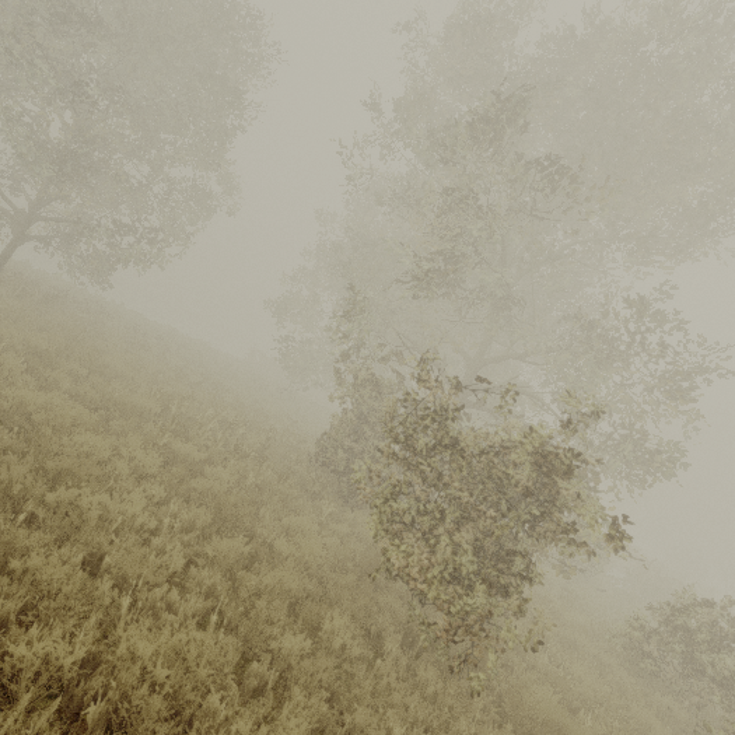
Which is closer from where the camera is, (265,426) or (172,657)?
(172,657)

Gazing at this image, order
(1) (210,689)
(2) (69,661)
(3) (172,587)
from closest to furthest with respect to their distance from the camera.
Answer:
(2) (69,661) → (1) (210,689) → (3) (172,587)

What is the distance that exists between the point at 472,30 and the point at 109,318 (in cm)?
1792

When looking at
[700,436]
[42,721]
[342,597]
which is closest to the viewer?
[42,721]

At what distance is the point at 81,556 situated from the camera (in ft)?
14.7

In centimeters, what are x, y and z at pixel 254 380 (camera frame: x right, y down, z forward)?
(-619, 64, 2394)

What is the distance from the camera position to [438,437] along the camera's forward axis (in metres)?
6.59

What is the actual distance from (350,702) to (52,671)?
2.80 metres

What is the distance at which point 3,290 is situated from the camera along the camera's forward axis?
14.3 metres

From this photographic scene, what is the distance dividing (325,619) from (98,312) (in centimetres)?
1936

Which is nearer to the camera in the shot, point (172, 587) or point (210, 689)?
point (210, 689)

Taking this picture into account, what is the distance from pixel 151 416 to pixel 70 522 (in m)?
5.45

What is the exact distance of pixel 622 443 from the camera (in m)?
11.9

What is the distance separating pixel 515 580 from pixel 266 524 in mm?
3731

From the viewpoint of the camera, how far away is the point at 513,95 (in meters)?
9.28

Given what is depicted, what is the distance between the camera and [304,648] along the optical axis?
198 inches

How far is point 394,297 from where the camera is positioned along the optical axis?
2200 cm

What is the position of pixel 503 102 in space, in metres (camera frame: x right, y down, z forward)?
(2.79, -5.50, 9.16)

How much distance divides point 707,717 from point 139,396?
13456mm

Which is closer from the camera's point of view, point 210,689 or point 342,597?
point 210,689

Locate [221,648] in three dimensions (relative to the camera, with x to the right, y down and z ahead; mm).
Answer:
(-1486, 2828, 4606)
